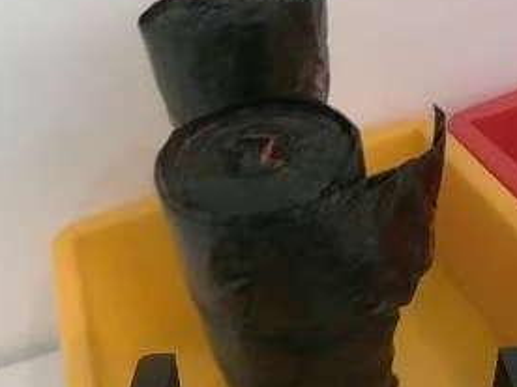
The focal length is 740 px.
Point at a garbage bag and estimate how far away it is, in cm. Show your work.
Location: (229, 40)
Opposite edges: (150, 60), (326, 30)
Size in the image = sqrt((326 - 150)^2 + (60 - 30)^2) = 179 px
Physical size: about 5.7 cm
Distance from the camera = focal length * physical size / size in the image = 740 * 5.7 / 179 = 23.6 cm
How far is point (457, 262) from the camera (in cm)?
34.6
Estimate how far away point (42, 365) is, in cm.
36.5
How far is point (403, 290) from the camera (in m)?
0.17
